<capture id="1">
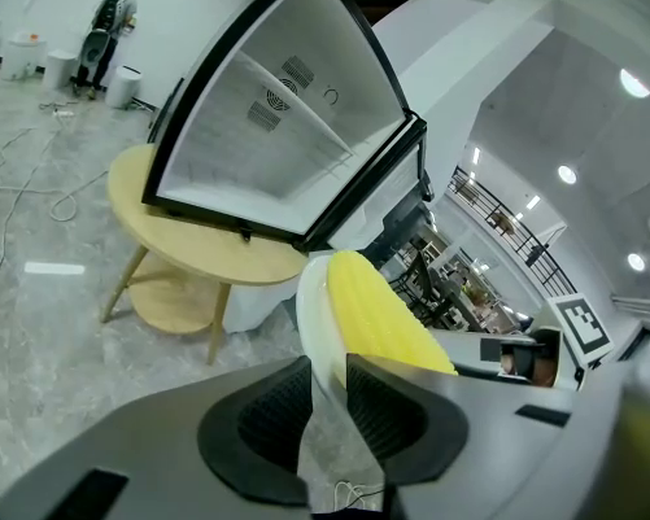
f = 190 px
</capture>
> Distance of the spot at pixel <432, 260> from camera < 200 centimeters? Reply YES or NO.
NO
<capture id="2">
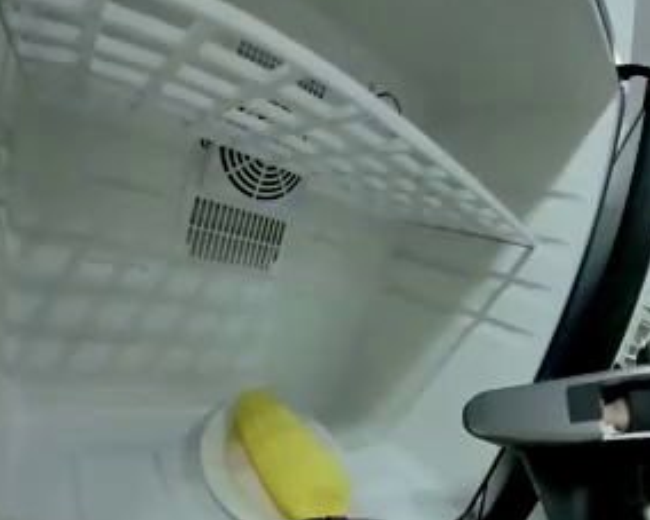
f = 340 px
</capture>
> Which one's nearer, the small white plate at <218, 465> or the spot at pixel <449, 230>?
the small white plate at <218, 465>
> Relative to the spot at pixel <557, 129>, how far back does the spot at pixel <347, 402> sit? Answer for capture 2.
approx. 10.5 centimeters
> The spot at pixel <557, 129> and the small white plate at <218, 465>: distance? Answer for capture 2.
approx. 41.3 centimeters
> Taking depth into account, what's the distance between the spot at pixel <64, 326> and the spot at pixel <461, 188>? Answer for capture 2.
approx. 28.7 centimeters
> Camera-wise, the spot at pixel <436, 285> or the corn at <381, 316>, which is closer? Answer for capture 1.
the corn at <381, 316>
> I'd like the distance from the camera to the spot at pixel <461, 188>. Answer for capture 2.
approx. 20.4 centimeters
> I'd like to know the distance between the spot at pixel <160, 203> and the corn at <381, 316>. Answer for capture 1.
approx. 37.8 centimeters
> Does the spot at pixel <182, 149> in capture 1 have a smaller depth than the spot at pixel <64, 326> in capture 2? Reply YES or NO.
NO
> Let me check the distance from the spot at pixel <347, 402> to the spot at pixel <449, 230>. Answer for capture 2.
approx. 22.8 centimeters
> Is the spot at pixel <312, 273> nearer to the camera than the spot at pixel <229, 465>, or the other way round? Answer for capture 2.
the spot at pixel <229, 465>
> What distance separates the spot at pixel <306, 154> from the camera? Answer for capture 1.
approx. 57.5 centimeters
